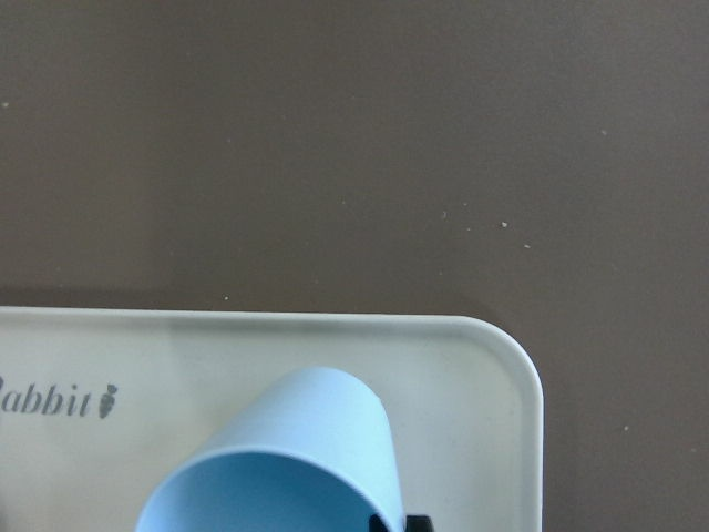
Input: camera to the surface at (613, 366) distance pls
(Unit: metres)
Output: 0.212 m
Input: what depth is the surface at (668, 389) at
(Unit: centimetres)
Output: 20.9 cm
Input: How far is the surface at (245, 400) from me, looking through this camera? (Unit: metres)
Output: 0.233 m
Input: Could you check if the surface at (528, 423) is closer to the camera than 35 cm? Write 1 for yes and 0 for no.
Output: 1
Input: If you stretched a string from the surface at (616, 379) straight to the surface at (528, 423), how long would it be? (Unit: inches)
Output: 1.6 in
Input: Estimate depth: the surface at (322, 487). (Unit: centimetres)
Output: 19.5 cm
